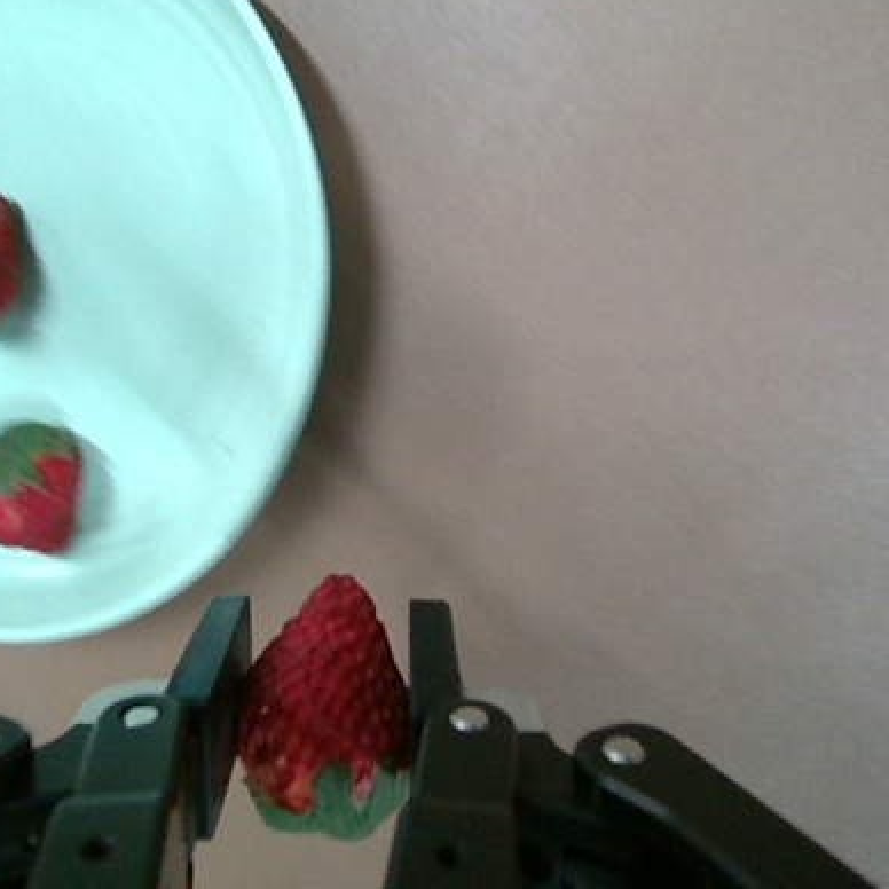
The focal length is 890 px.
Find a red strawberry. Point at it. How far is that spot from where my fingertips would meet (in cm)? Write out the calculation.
Where the fingertips would meet: pixel (327, 684), depth ≈ 16.4 cm
Red strawberry: pixel (17, 489), depth ≈ 21.9 cm
Ahead = object depth - fingertip depth = 21.9 - 16.4 = 5.5 cm
Right of the fingertips ≈ -8.0 cm
Down from the fingertips ≈ -2.7 cm
Total distance = √(ahead² + right² + down²) = √(5.5² + (-8.0)² + (-2.7)²) = 10.1 cm
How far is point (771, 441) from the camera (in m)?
0.201
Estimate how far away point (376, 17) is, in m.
0.211
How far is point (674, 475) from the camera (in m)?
0.208
